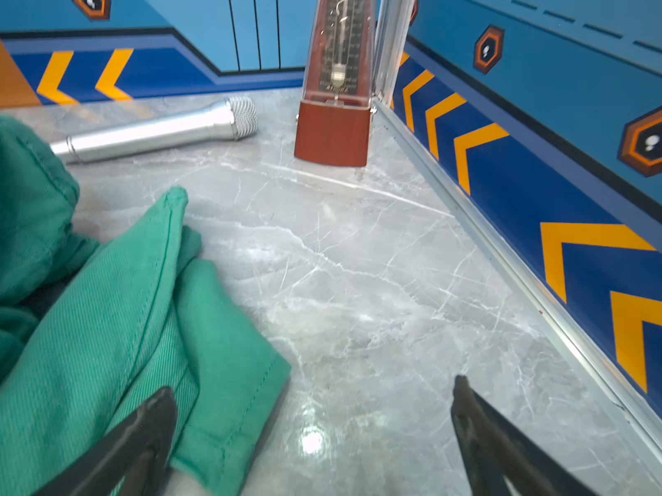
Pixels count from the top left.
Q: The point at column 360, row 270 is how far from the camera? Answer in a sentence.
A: The point at column 360, row 270 is at a depth of 25.7 centimeters.
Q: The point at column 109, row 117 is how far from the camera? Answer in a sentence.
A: The point at column 109, row 117 is at a depth of 38.4 centimeters.
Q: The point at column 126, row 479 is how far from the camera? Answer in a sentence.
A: The point at column 126, row 479 is at a depth of 7.7 centimeters.
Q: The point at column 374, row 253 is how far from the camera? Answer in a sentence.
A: The point at column 374, row 253 is at a depth of 27.0 centimeters.
